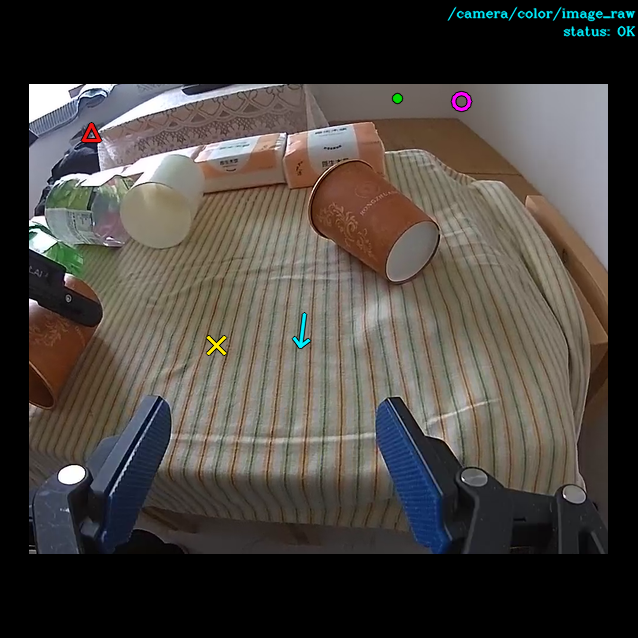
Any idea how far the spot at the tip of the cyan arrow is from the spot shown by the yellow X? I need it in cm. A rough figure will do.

6 centimetres or so.

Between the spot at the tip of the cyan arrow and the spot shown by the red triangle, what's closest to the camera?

Pretty sure it's the spot at the tip of the cyan arrow.

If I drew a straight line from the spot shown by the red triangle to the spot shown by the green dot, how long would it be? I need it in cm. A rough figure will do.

It's about 157 centimetres.

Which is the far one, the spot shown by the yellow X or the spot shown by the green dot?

Farther: the spot shown by the green dot

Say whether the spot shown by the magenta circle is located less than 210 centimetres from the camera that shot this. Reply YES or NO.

YES

